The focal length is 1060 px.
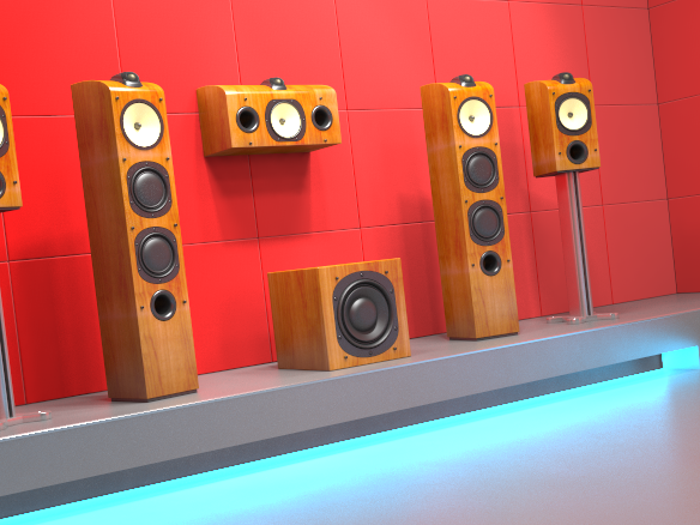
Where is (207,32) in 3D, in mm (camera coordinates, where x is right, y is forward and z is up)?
(-552, 4151, 890)

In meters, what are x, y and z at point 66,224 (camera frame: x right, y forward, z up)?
(-1.01, 3.78, 0.13)

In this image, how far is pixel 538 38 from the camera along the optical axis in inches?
204

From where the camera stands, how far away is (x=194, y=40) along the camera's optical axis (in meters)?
4.12

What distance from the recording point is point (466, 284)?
419 cm

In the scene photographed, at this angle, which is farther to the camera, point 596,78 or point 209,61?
point 596,78

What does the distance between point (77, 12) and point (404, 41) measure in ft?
4.90

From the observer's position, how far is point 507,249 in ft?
13.9

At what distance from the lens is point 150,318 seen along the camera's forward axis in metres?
3.34

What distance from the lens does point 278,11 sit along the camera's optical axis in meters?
4.34

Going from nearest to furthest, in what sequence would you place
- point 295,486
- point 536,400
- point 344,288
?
point 295,486, point 344,288, point 536,400

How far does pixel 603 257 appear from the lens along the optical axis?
5348 millimetres

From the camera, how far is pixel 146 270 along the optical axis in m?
3.35

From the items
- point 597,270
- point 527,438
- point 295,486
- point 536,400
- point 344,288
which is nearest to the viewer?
point 295,486

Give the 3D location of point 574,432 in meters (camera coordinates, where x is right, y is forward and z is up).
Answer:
(0.71, 3.38, -0.54)

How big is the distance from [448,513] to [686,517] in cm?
54

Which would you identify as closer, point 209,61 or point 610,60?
point 209,61

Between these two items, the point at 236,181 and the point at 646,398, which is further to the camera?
the point at 236,181

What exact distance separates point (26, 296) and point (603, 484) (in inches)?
82.2

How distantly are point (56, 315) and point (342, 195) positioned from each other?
4.36 feet

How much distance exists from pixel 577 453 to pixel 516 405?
101cm

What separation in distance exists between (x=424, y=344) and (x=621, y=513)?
1.97 m

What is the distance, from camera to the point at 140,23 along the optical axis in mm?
3991
